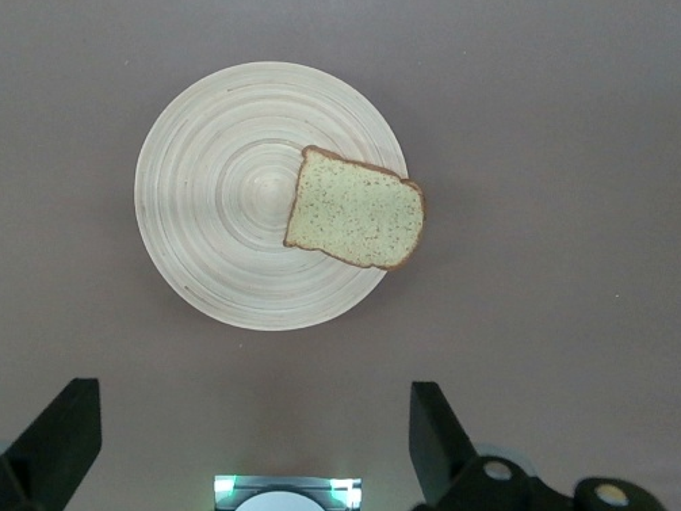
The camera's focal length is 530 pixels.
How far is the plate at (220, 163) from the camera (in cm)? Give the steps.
True size: about 29.8 cm
Edge pixels: (237, 326), (295, 65)
Size in the image = sqrt((295 - 237)^2 + (326 - 65)^2) = 267 px
Distance = focal length * true size / size in the image = 530 * 29.8 / 267 = 59.2 cm
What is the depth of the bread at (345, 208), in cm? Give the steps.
True size: about 13.8 cm
Edge pixels: (296, 195), (421, 230)
Size in the image = sqrt((421 - 296)^2 + (230 - 195)^2) = 130 px
Distance = focal length * true size / size in the image = 530 * 13.8 / 130 = 56.3 cm
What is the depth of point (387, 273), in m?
0.62
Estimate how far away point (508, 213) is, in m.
0.60
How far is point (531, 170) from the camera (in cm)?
59.1
